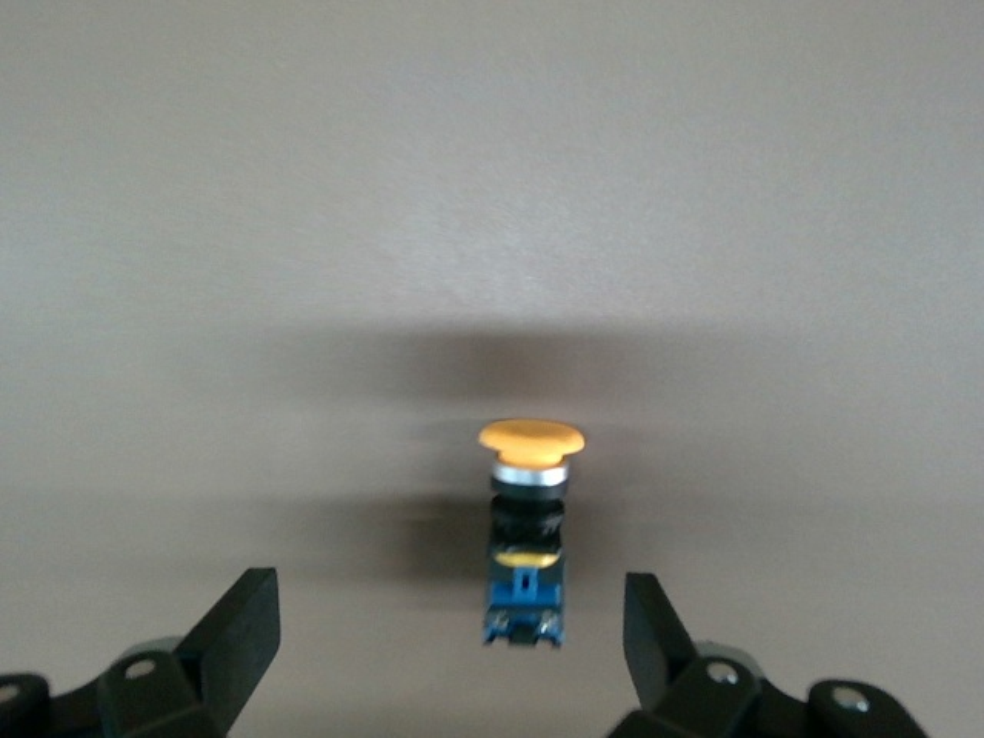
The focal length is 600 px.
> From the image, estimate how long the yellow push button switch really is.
About 1.5 inches
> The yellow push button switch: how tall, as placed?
About 1.2 inches
